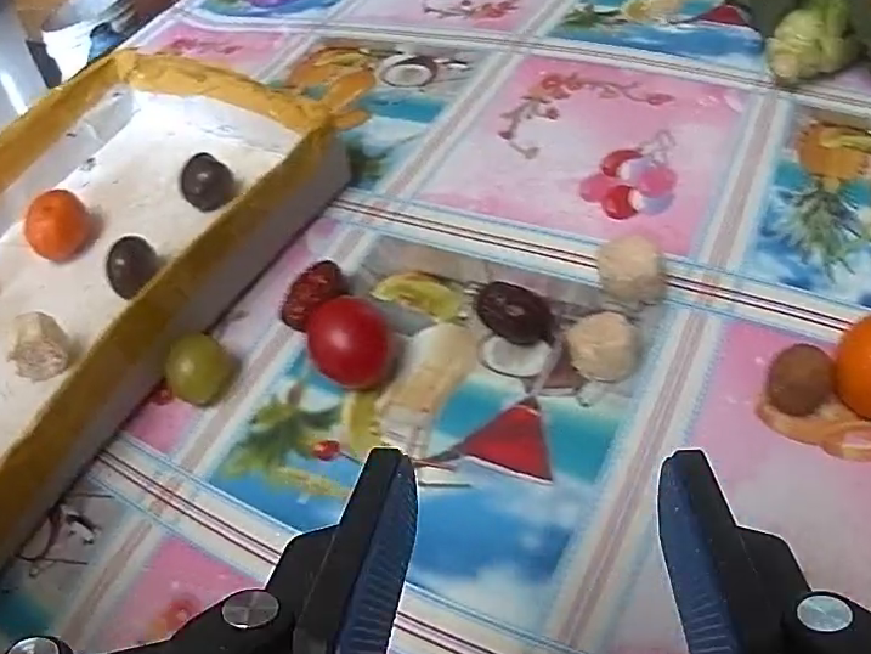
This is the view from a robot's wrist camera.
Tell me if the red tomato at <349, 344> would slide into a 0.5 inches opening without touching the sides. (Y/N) N
